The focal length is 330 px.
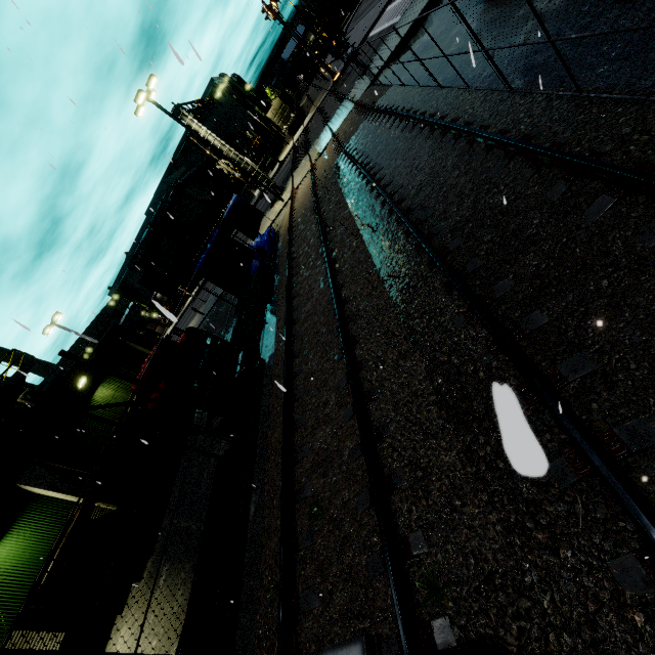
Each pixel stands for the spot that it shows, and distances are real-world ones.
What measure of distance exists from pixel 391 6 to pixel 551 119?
35.8 meters

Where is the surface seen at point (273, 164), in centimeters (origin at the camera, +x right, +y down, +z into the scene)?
(-721, -2190, 4394)

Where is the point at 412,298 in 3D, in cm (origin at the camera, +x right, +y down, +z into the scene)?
(157, -54, 602)

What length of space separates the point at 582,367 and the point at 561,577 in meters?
1.82

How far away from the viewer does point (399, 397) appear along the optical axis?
5.03m

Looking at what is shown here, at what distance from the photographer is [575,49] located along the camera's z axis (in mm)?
6262

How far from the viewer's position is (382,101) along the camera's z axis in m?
14.5

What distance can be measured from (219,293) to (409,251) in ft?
77.0

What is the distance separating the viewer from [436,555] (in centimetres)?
346

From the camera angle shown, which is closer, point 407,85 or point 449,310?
point 449,310

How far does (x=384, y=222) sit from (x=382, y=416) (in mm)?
5305

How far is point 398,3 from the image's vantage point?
27203mm

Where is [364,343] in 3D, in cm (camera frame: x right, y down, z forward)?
(73, 31, 642)

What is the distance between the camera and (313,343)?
27.2 ft

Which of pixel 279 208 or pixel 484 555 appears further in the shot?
pixel 279 208

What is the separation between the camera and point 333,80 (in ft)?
119

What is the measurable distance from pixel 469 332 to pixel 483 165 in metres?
3.64

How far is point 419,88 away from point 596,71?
24.6 feet

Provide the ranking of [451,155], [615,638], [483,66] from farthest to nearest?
1. [483,66]
2. [451,155]
3. [615,638]

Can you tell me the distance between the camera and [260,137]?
67.4 metres

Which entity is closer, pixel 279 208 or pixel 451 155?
pixel 451 155

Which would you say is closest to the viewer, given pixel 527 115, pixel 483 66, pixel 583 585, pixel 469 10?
pixel 583 585

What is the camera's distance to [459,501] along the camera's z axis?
361cm
